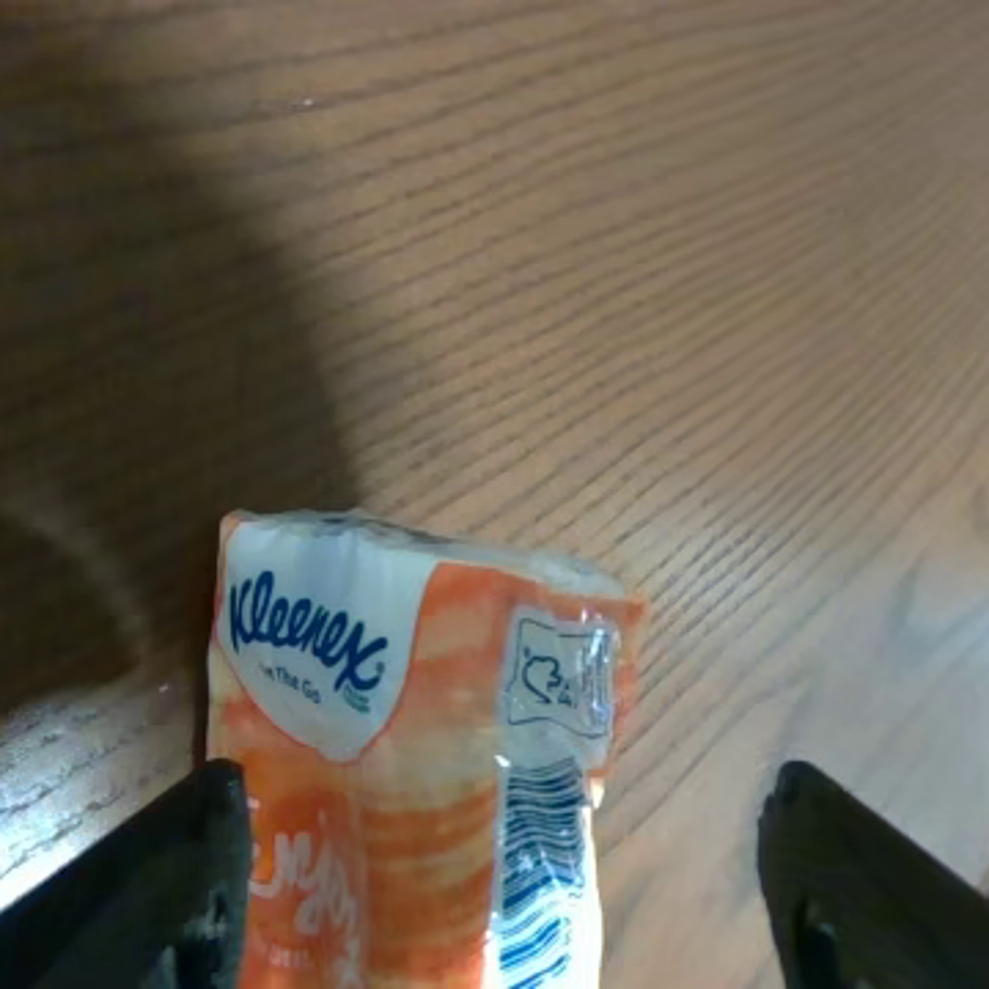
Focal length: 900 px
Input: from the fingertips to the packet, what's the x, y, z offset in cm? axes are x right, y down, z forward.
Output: [-0.6, -1.9, -1.4]
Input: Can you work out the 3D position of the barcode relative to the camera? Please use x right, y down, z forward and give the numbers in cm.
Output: [0.4, 2.8, 8.5]
